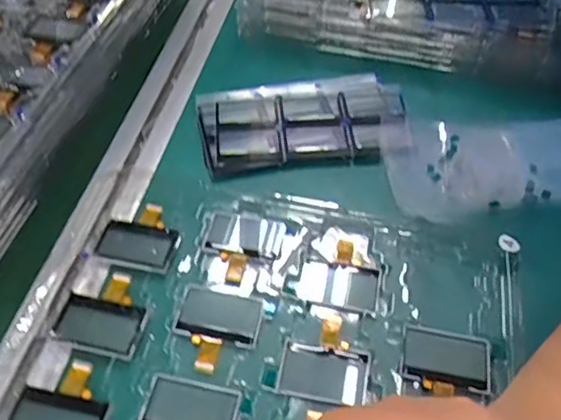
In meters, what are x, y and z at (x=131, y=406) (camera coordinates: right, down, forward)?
(-0.075, 0.099, 0.297)

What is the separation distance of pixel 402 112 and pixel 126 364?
0.853ft

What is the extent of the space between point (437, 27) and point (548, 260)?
0.20 m

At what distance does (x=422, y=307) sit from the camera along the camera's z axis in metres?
0.34

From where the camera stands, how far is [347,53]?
485mm

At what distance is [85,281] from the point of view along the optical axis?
0.35 m

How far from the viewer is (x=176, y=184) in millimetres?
393

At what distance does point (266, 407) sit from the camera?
0.30 meters

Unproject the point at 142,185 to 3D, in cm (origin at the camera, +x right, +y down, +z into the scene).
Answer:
(-9.2, -1.6, 39.3)

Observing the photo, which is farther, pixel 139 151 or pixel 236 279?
pixel 139 151

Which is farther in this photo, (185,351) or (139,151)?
(139,151)

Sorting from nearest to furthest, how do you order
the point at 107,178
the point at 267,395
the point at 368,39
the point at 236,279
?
the point at 267,395
the point at 236,279
the point at 107,178
the point at 368,39

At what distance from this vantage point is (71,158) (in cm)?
40.9

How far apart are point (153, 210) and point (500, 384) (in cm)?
22.7

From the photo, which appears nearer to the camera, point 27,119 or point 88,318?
point 88,318

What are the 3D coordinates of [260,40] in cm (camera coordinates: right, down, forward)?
(-1.6, -14.0, 48.8)

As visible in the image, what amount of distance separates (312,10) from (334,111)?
0.10 m

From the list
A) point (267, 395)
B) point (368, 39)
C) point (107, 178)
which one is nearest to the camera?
point (267, 395)

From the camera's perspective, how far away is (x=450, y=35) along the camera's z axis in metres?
0.46

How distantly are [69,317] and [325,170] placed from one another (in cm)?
19.1

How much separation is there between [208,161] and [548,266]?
22.9cm

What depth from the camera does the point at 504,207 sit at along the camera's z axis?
0.39 meters

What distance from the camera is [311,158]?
0.42 m
